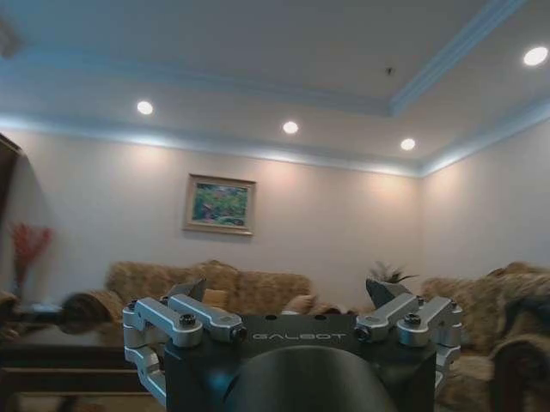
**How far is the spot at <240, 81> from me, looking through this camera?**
about 10.4 ft

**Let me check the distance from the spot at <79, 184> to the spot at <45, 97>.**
about 3.1 ft

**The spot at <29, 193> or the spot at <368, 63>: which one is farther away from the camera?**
the spot at <29, 193>

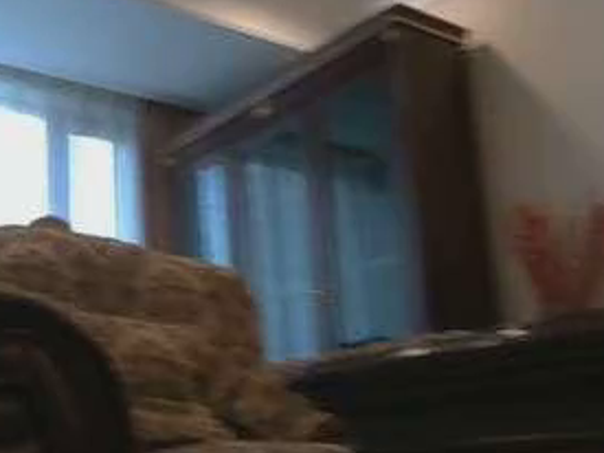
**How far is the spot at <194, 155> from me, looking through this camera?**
about 14.1 ft

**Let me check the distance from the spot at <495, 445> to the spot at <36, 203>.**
about 11.9 ft

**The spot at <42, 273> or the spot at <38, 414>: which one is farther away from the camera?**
the spot at <42, 273>

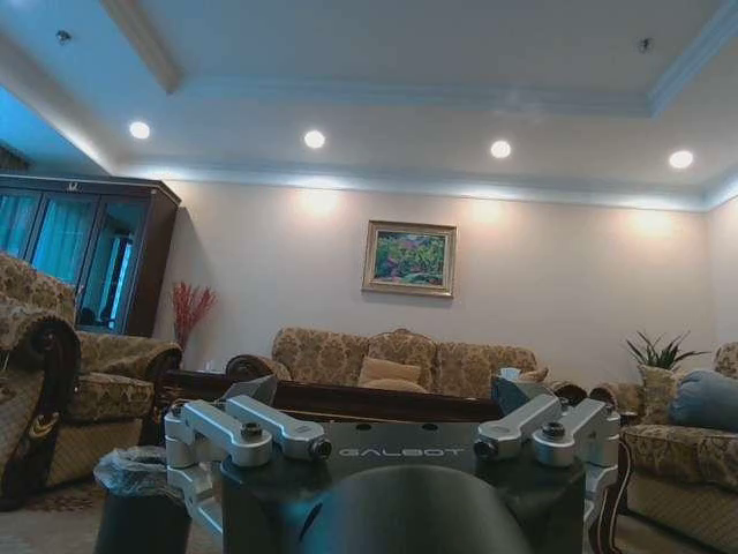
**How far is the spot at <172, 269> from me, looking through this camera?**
about 13.7 ft

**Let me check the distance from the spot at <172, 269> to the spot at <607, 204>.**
about 13.3 ft

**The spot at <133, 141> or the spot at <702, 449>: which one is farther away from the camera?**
the spot at <133, 141>

